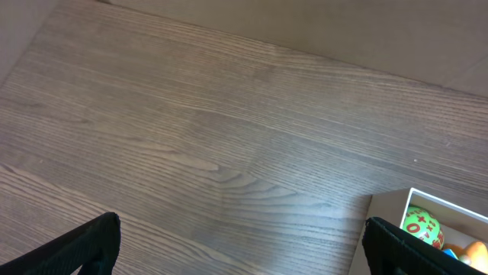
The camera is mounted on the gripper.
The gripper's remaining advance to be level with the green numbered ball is 0.160 meters.
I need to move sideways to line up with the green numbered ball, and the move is 0.223 meters right.
